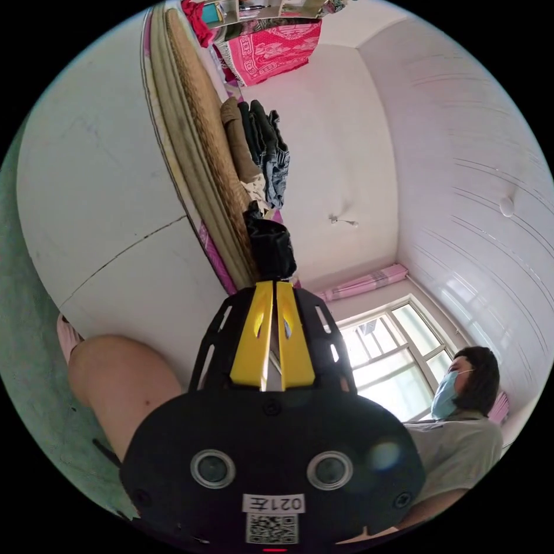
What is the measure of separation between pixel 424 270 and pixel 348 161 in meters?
2.730

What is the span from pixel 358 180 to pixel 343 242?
1.321 meters

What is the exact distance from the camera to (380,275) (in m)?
3.536

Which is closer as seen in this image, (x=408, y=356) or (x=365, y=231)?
(x=408, y=356)

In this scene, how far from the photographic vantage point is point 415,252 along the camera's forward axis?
2.871 m

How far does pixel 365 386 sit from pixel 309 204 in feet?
11.367

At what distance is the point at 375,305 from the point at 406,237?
67.61 inches

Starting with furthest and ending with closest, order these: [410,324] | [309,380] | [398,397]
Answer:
[410,324], [398,397], [309,380]

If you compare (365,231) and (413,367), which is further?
(365,231)

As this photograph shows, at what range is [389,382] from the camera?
2141 mm

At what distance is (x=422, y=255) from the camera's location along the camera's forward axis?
2675 millimetres

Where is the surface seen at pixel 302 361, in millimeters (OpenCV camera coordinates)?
(11, 38, 68)

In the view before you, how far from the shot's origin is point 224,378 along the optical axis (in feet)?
0.195

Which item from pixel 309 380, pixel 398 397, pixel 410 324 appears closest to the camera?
pixel 309 380

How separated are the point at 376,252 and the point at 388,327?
5.769ft

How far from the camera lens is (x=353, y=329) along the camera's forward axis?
325.7cm

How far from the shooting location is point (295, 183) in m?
2.668

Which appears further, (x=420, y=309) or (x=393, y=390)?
(x=420, y=309)

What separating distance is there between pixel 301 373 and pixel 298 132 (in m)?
3.285

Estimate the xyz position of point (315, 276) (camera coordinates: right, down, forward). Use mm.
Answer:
(908, -16, 3865)

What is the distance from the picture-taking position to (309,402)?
47 mm

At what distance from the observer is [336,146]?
2273 millimetres

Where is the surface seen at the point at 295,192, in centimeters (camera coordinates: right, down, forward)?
(33.0, -153.0, 276.9)
